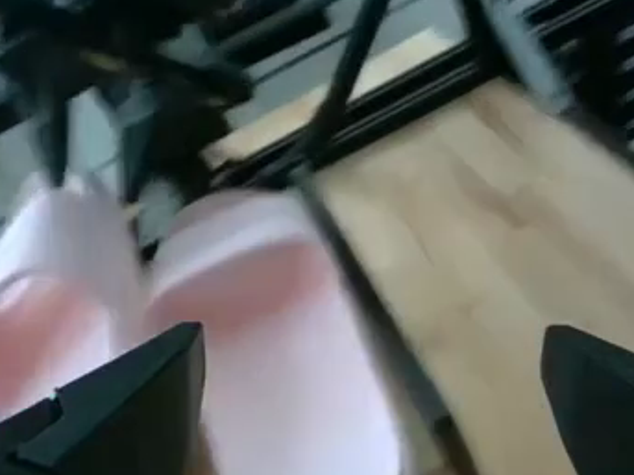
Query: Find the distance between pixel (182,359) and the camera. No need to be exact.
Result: 9 cm
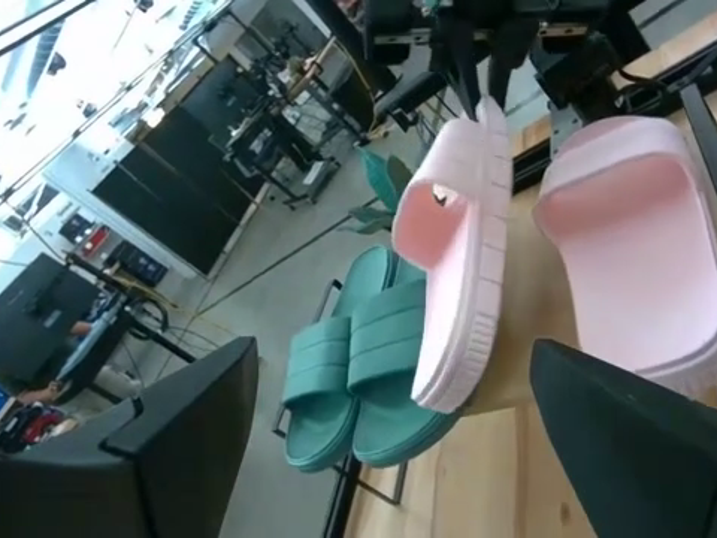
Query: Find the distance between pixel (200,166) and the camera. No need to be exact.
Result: 507 cm
